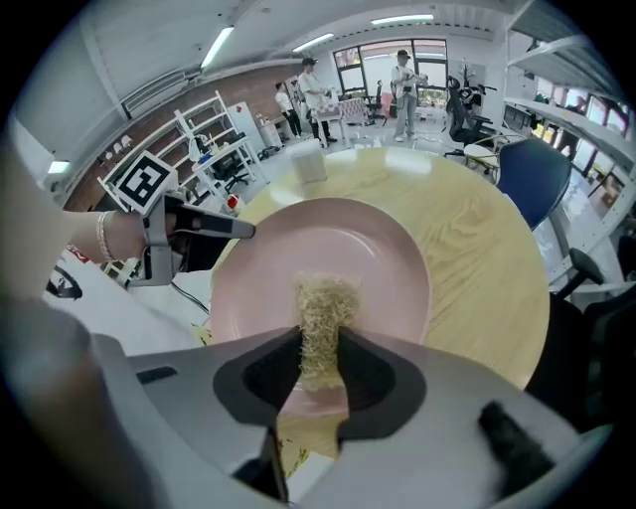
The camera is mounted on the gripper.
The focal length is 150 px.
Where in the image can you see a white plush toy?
no white plush toy in view
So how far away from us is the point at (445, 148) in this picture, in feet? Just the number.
5.8
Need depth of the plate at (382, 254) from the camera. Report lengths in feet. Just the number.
0.6
